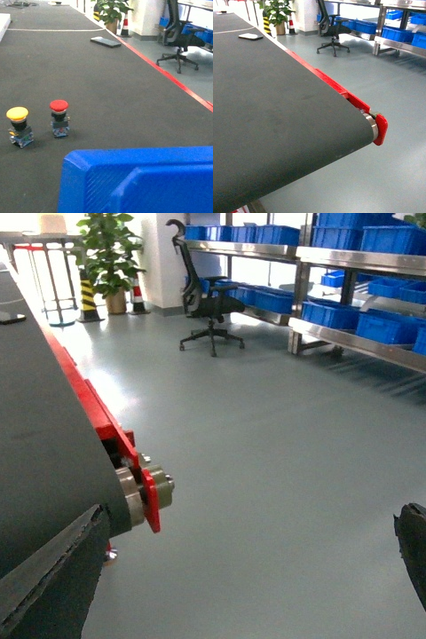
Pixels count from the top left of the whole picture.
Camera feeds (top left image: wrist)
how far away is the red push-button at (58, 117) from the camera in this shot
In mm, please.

approximately 498 millimeters

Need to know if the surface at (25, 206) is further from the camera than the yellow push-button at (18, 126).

no

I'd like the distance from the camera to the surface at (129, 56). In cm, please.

approximately 109.8 centimeters

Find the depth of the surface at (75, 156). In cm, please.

approximately 8.0 centimeters

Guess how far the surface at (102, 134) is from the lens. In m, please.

approximately 0.543 meters

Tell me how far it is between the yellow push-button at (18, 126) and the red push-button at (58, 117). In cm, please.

approximately 8.1 centimeters

